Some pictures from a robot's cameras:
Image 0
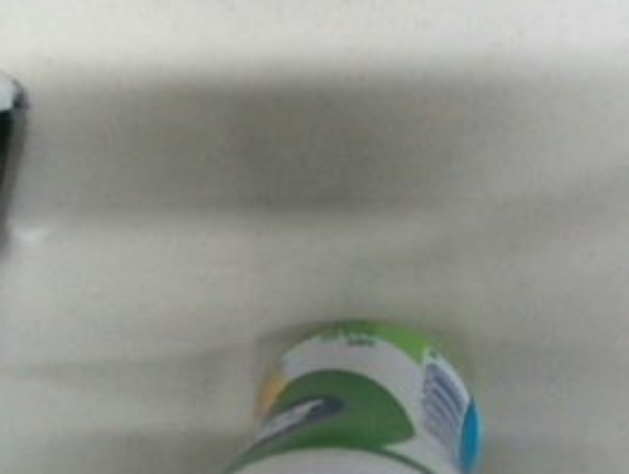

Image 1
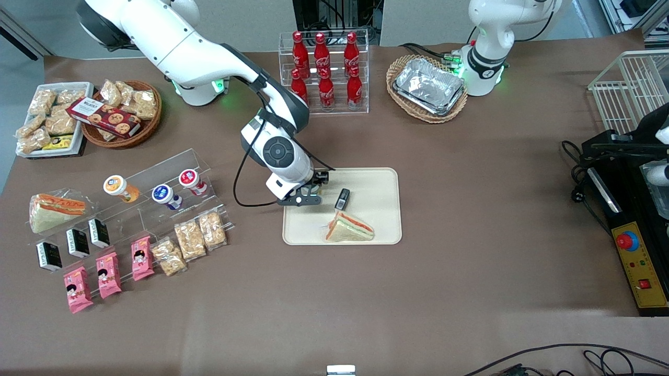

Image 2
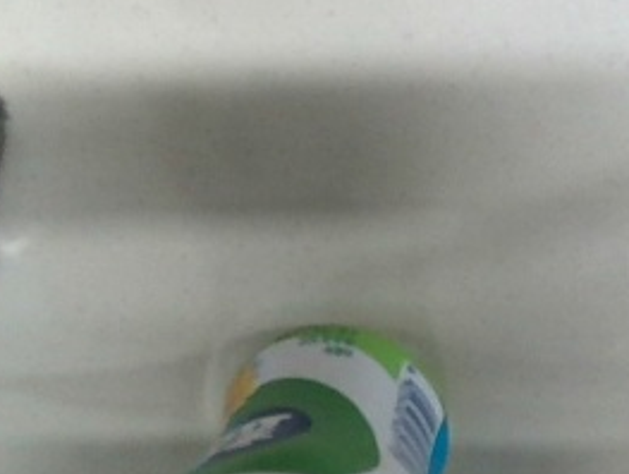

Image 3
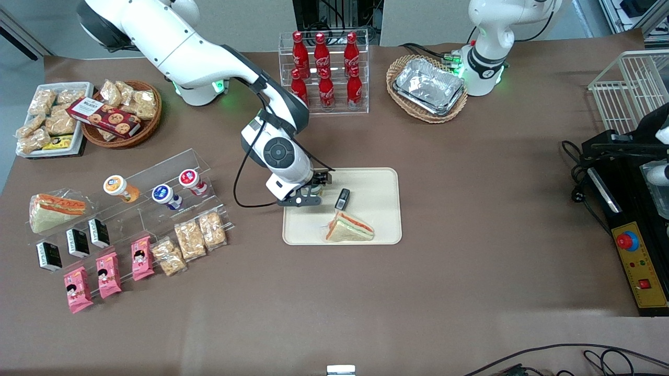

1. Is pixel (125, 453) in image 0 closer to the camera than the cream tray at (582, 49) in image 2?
nope
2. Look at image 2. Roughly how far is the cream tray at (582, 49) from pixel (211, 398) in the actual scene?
11.2 centimetres
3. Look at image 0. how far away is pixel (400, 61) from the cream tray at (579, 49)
3.6 centimetres
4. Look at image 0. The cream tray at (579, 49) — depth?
18.1 centimetres
